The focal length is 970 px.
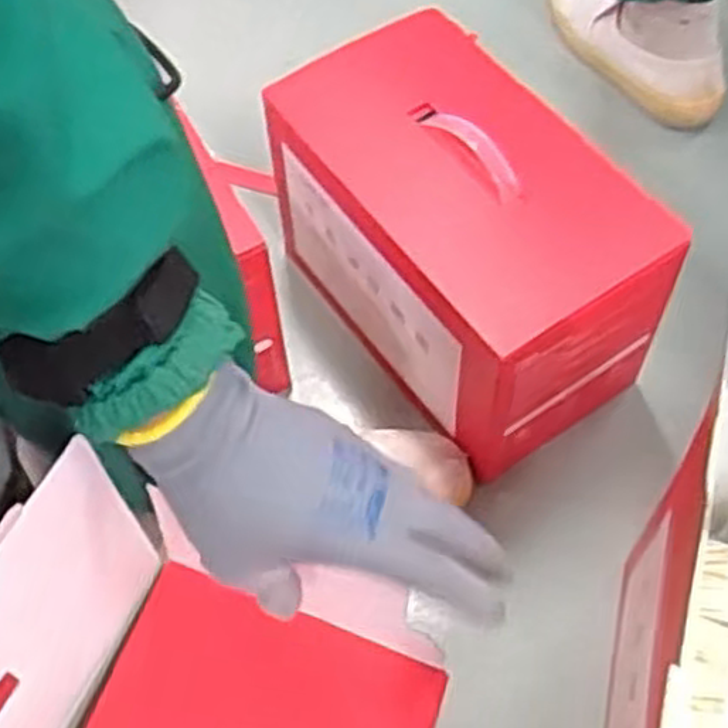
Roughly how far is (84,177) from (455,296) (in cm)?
38.1

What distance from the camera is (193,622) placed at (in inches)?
20.84

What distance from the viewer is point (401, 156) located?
72.8 centimetres

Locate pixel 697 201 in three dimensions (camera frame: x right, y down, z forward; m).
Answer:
(0.331, -0.161, 0.953)

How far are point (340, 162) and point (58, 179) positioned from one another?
1.462ft

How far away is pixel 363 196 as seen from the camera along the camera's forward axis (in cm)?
71.3

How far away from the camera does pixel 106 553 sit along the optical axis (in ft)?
1.601

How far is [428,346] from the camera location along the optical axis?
729 mm

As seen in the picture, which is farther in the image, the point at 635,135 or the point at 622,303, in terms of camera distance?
the point at 635,135

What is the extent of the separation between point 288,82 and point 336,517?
1.466ft

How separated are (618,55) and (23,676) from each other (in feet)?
2.762

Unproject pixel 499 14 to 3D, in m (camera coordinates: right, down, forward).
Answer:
(0.161, -0.416, 1.137)

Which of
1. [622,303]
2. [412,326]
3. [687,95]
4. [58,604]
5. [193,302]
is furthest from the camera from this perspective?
[687,95]

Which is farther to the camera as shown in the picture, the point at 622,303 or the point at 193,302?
the point at 622,303

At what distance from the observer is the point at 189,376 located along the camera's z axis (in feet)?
1.229

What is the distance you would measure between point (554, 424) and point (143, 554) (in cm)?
37.6

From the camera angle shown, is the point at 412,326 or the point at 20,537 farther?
the point at 412,326

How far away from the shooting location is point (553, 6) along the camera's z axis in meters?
1.077

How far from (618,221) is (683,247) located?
4.9cm

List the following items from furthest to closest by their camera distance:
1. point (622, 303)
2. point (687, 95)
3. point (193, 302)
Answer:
1. point (687, 95)
2. point (622, 303)
3. point (193, 302)

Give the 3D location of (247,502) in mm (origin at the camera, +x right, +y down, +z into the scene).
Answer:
(-47, 55, 397)

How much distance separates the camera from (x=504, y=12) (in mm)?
1132

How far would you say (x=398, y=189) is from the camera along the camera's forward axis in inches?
27.91
